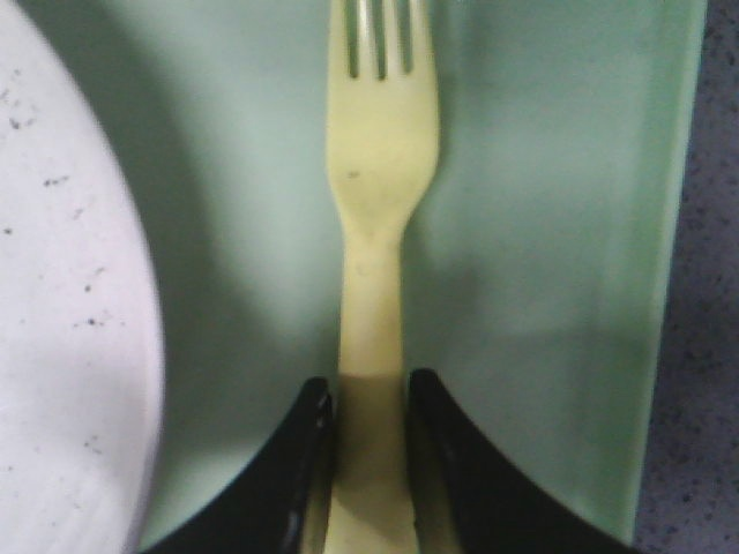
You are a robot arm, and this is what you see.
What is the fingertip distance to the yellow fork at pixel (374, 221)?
The distance separating the yellow fork at pixel (374, 221) from the fingertips is 4.1 centimeters.
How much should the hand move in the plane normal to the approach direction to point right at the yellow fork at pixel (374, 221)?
To line the gripper up with the yellow fork at pixel (374, 221) in its own frame, it should move 0.1 centimeters to the left and 3.7 centimeters up.
